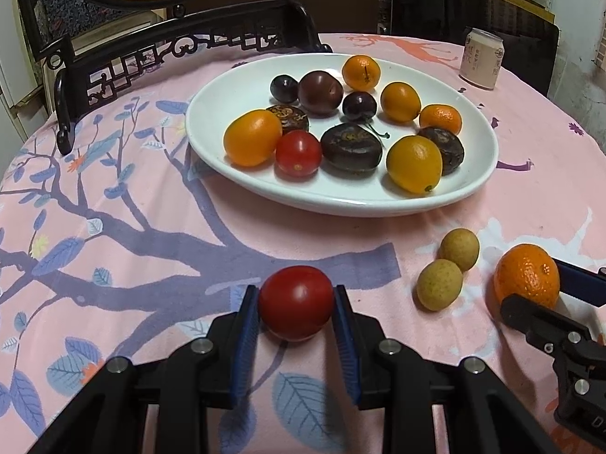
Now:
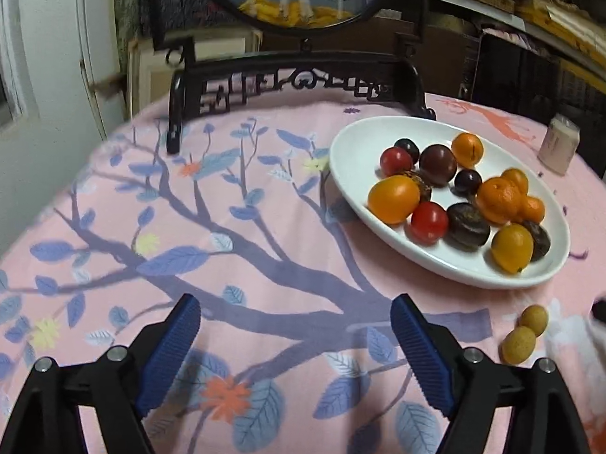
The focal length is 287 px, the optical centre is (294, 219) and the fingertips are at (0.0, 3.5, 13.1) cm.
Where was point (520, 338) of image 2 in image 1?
[436, 277]
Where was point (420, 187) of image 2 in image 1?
[286, 118]
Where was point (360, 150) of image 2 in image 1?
[227, 98]
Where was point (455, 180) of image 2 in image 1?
[343, 106]
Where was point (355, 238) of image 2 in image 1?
[219, 191]
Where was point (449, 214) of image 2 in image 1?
[324, 139]
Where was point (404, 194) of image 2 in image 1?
[261, 128]
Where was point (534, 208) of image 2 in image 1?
[448, 118]
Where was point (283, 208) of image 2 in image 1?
[150, 177]
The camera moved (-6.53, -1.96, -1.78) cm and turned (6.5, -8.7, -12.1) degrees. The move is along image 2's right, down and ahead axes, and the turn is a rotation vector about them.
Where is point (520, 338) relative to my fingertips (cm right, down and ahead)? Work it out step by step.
Same point in image 1: (436, 277)
Lens distortion: too large to triangulate
Estimated depth ~ 12.6 cm
Right of the camera ~ 14.3 cm
Down from the camera ~ 7.5 cm
From the fingertips = (right, down, depth) - fingertips = (14.3, 7.5, 12.6) - (0.0, 3.5, 13.1) = (14.3, 4.0, -0.5) cm
Between the fingers? no
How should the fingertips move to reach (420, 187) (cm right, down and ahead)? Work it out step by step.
Same point in image 1: (286, 118)
Lens distortion: too large to triangulate
Estimated depth ~ 22.2 cm
Right of the camera ~ 10.5 cm
Down from the camera ~ -2.7 cm
From the fingertips = (right, down, depth) - fingertips = (10.5, -2.7, 22.2) - (0.0, 3.5, 13.1) = (10.5, -6.2, 9.1) cm
Between the fingers? no
